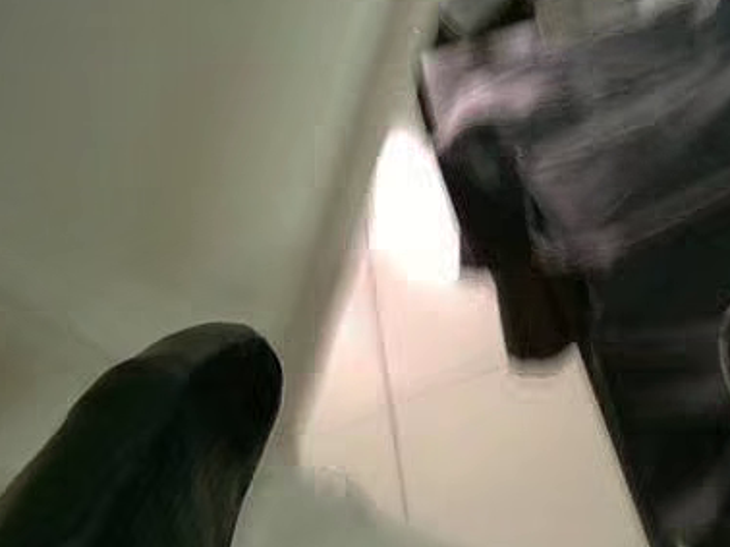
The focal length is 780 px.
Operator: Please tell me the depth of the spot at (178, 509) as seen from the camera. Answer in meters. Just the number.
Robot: 0.074
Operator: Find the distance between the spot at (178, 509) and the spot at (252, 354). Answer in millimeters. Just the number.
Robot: 26
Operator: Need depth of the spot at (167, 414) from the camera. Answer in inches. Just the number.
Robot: 2.9
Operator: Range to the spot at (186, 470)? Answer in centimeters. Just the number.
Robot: 7.5
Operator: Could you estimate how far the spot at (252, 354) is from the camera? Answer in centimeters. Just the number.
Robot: 9.6
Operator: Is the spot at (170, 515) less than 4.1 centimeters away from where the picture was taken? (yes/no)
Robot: No
